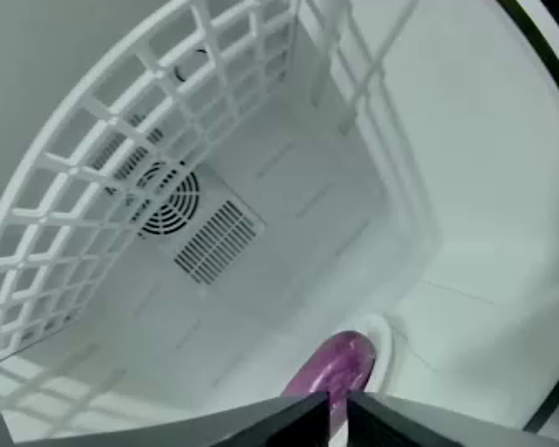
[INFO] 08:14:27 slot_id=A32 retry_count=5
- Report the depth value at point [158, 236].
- 26.4cm
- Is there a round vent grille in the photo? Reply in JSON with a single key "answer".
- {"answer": "yes"}
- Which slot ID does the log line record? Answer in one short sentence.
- The log line records slot ID A32.
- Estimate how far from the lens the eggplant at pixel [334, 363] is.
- 15.4cm
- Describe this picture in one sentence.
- A wrist or gripper camera looks into a white compartment with a vented back wall, a white wire rack, and a shiny purple object lying near dark gripper fingers at the bottom.
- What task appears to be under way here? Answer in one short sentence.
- The gripper seems to be picking up or placing a purple, eggplant-like item inside a fridge-like compartment.
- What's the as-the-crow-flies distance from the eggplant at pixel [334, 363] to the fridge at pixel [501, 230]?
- 16.0cm
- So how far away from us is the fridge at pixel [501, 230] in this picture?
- 13.9cm
